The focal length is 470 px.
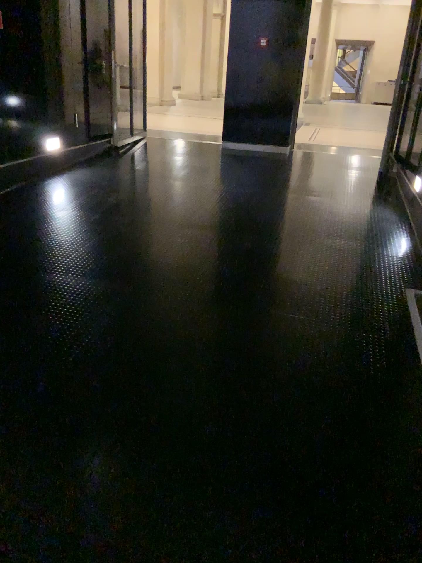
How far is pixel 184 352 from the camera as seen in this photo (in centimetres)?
248

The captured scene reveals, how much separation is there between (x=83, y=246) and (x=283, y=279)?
1.58 m

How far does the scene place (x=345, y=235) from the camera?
159 inches

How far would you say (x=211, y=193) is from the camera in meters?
4.99

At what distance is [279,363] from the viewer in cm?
243

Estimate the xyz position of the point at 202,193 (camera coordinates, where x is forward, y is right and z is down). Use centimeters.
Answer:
(500, -8, -87)

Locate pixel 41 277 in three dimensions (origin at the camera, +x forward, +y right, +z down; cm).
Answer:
(315, -113, 1)

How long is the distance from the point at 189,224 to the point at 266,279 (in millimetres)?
1173

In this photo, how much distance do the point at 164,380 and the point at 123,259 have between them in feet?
4.67

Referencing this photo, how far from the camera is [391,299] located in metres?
3.06

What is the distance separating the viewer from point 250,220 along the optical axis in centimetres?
428

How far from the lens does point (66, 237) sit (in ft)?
12.6

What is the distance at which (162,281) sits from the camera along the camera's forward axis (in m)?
3.17

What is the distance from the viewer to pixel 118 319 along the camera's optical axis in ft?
8.93

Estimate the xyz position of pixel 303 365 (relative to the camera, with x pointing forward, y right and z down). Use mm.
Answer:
(2420, 482, 464)
